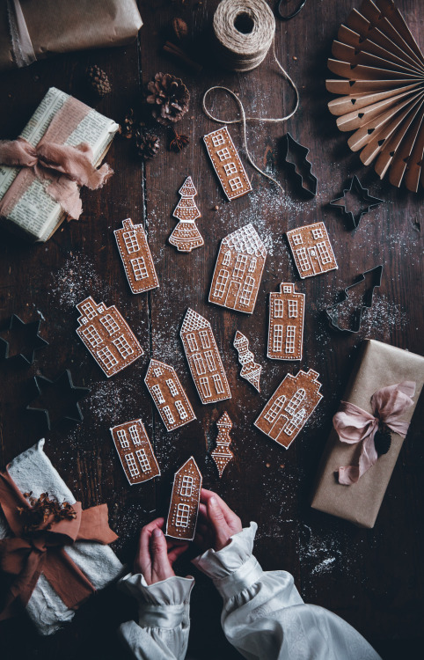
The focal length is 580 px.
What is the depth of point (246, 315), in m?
0.67
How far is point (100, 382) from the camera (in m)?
0.65
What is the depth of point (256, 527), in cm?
64.9
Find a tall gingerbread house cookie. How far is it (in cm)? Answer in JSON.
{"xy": [204, 358], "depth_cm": 65.5}
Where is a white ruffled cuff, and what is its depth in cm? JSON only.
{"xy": [232, 564], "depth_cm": 61.9}
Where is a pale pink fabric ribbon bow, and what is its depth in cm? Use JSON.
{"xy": [369, 423], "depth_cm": 64.7}
